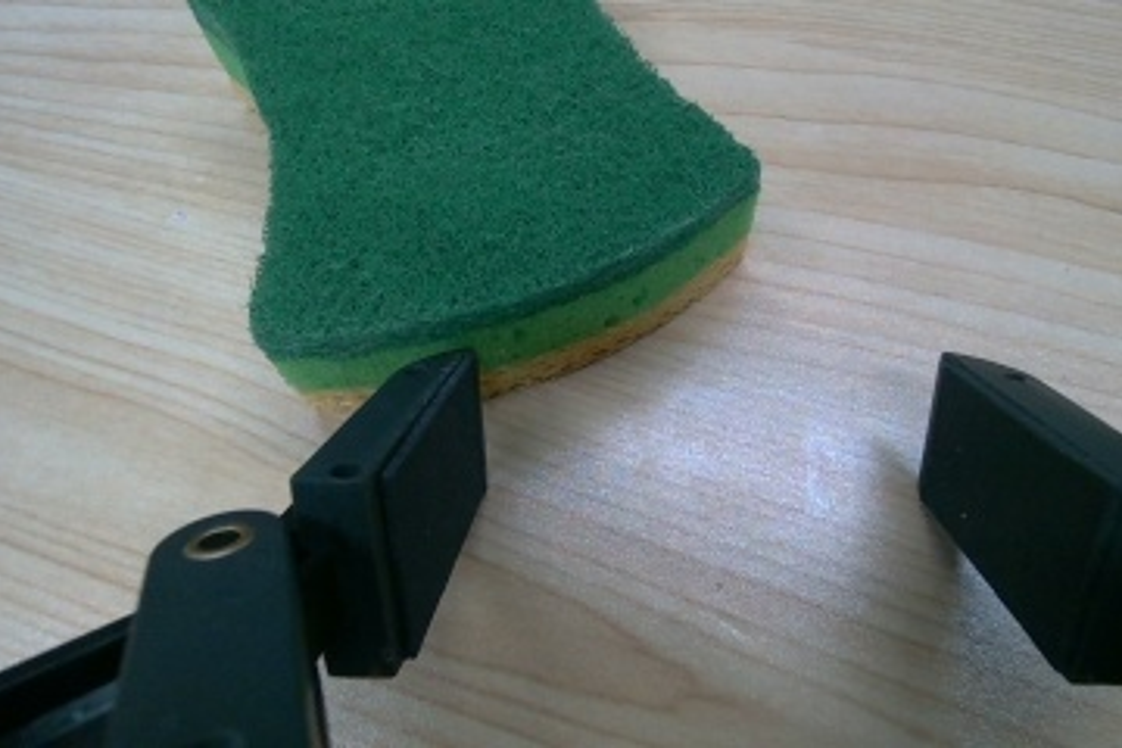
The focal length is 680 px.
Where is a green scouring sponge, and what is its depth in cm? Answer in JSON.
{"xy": [512, 210], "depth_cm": 9.9}
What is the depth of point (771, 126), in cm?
14.5
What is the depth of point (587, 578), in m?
0.100
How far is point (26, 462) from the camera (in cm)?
10.7
